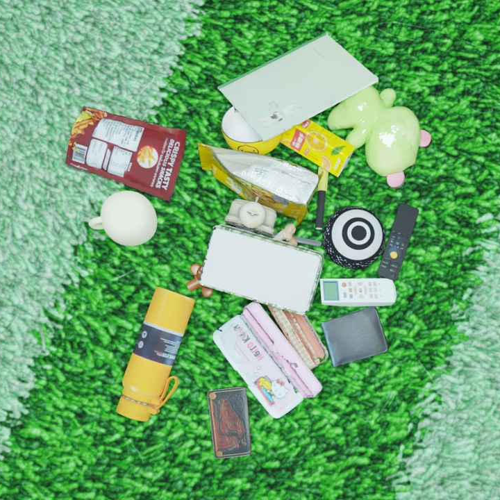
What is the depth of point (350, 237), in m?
1.17
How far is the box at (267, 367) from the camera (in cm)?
115.9
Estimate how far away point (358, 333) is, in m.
1.18
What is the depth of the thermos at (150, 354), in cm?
114.4
